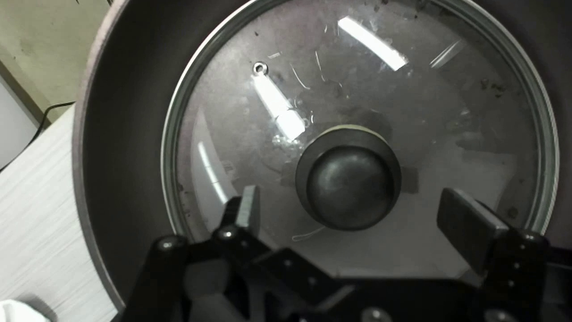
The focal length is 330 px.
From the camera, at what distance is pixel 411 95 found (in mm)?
220

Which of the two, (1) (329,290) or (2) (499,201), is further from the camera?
(2) (499,201)

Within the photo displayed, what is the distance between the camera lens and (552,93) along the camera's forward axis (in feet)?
0.630

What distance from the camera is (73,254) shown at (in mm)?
277

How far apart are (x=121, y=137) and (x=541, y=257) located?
0.740 ft

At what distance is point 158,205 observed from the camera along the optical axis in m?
0.243

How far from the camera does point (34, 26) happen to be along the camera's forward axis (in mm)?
1260

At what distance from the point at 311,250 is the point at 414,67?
148mm

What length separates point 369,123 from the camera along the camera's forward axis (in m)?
0.227

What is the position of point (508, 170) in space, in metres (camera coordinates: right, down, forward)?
(0.144, 0.006, 0.213)

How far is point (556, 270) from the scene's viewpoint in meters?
0.111

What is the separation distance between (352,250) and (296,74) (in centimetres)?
13.4

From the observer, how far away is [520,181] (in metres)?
0.210

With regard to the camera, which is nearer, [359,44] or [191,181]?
[359,44]

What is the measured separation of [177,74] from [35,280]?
8.94 inches

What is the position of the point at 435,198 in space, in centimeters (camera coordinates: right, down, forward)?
(10.3, 2.6, 22.5)

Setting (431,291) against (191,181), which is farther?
(191,181)
